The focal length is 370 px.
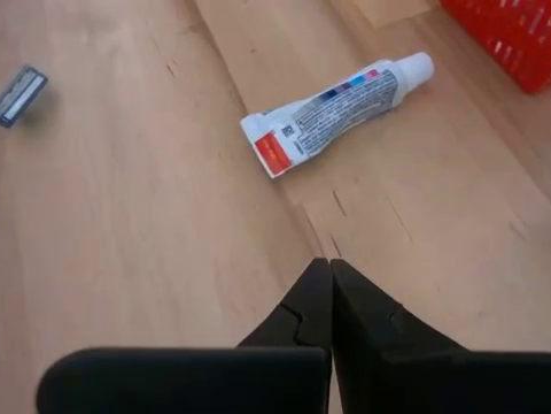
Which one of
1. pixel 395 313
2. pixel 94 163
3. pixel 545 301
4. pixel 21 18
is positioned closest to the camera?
pixel 395 313

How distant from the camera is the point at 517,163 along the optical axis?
174 mm

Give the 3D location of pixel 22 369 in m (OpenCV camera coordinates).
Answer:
(-0.101, 0.065, 0.155)

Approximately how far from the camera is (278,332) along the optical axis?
0.208 feet

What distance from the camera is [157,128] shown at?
7.99 inches

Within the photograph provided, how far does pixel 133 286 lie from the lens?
0.543ft

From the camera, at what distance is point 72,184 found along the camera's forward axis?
0.629 ft

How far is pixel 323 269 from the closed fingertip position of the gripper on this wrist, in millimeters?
13

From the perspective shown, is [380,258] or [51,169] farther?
[51,169]

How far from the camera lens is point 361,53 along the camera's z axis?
0.703ft

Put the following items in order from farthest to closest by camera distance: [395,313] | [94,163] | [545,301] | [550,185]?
[94,163], [550,185], [545,301], [395,313]

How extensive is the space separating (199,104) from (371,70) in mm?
93

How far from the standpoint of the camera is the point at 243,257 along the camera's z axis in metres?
0.167

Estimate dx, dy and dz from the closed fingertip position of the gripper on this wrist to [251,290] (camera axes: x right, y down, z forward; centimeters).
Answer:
(-2.7, 1.6, 5.2)

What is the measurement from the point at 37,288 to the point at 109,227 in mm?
39

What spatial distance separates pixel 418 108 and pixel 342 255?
93mm

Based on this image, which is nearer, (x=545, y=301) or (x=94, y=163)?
(x=545, y=301)

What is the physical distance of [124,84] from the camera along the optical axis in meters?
0.219

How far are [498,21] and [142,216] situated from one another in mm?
204

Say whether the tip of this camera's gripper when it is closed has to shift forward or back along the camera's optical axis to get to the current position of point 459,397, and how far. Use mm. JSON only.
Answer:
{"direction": "back", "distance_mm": 72}

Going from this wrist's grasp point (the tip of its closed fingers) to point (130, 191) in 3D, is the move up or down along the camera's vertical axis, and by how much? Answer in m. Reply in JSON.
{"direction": "up", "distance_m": 0.027}

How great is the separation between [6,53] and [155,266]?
179mm

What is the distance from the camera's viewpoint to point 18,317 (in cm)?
16.4

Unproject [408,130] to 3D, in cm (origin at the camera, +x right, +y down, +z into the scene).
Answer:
(6.9, -3.9, 18.8)

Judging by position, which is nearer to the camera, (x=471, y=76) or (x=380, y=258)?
(x=380, y=258)

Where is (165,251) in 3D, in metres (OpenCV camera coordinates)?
(-0.049, 0.020, 0.171)

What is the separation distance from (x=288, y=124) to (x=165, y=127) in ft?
0.230
